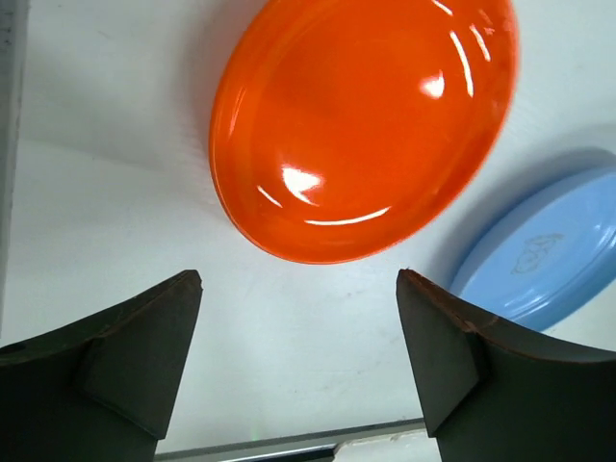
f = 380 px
Which side of the blue plate at (544, 255) do I nudge, right or left, so it ends up farther from the middle of the image?
Left.
If the image were mirrored left to right before planning, on which side, left or right, would the blue plate at (544, 255) appear?
Left.
